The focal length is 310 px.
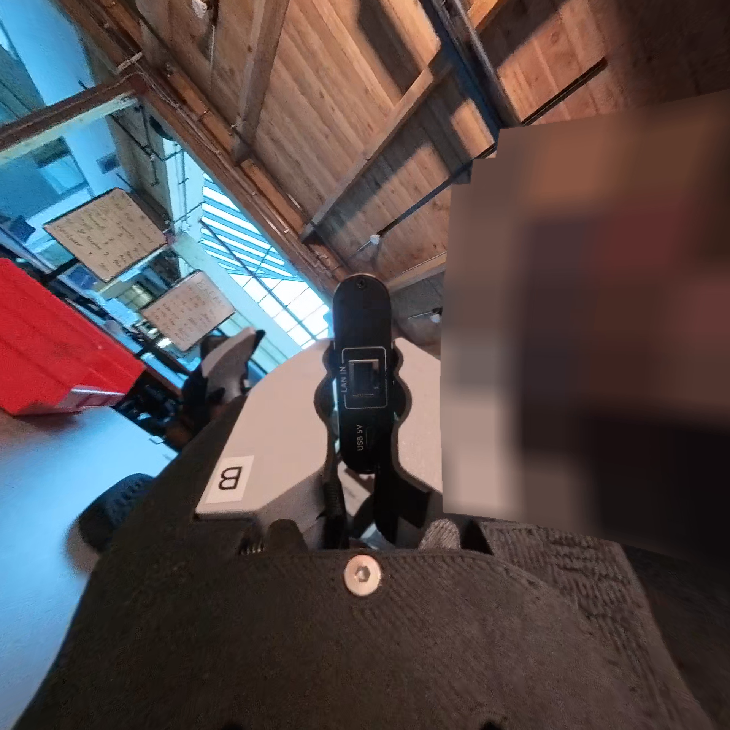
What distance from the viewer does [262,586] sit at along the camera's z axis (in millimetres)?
48

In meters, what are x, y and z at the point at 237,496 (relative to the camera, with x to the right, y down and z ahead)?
(-0.027, 0.028, 0.065)

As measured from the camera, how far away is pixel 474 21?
1.696 m

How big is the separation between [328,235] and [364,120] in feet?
5.551

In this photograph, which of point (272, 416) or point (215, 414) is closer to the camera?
point (272, 416)

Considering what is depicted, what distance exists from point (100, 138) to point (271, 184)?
3244 millimetres

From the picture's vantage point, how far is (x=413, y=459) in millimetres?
73

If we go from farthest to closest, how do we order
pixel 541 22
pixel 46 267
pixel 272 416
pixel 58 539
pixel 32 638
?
pixel 46 267 > pixel 541 22 > pixel 58 539 > pixel 32 638 > pixel 272 416

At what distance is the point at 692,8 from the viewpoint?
1409 mm

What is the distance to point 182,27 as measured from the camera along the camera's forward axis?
10.652ft

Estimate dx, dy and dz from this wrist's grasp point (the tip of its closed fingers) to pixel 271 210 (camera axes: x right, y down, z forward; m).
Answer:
(-1.295, -2.127, 4.090)

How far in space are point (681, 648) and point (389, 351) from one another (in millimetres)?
243

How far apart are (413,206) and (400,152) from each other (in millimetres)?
489

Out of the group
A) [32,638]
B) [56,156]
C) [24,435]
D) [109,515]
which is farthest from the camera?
[56,156]

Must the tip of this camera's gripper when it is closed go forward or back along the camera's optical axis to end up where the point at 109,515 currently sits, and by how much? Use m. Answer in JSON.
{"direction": "forward", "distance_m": 0.106}

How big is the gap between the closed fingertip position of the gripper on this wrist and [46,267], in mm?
4781

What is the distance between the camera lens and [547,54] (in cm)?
180.0

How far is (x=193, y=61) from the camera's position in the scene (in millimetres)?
3509

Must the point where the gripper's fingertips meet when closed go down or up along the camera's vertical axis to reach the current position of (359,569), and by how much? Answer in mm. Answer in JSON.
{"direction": "down", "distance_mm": 44}

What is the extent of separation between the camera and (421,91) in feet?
6.841

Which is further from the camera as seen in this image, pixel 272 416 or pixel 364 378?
pixel 364 378

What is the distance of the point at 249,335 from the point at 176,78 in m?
5.468

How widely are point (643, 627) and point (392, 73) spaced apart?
3278mm

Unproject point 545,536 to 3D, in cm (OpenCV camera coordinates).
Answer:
(3.4, 3.3, 5.8)

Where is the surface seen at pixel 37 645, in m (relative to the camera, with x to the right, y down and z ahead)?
(-0.159, 0.137, 0.149)

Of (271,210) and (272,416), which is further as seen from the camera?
(271,210)

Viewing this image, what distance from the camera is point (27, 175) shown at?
416.6 cm
